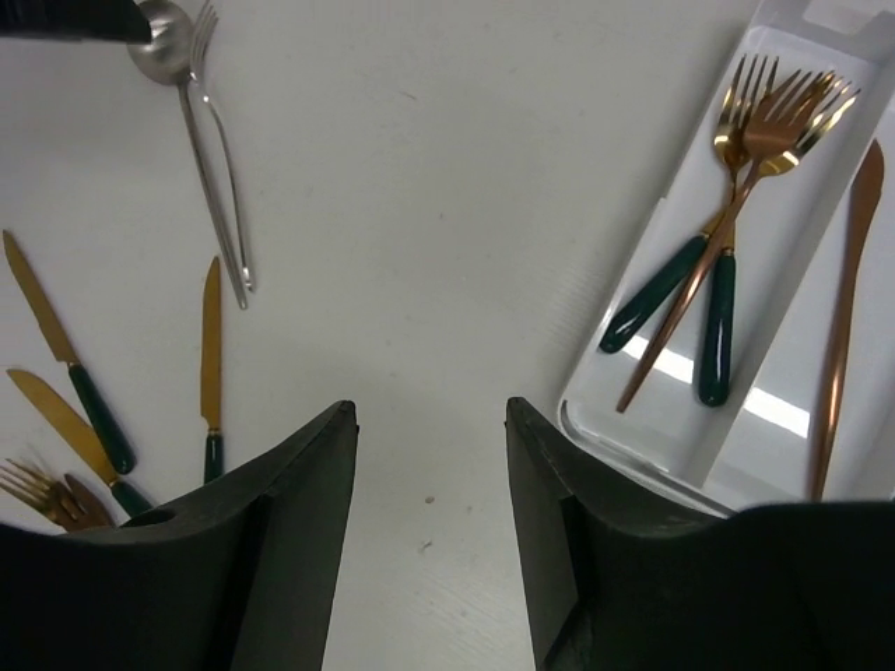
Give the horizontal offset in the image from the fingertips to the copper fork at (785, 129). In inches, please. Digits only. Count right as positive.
7.5
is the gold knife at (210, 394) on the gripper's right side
no
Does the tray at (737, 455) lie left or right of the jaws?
right
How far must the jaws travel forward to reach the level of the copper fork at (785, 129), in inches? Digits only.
7.8
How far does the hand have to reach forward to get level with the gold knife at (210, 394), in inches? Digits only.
4.7
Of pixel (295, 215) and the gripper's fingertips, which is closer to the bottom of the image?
the gripper's fingertips
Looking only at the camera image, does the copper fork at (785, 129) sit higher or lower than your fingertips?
higher
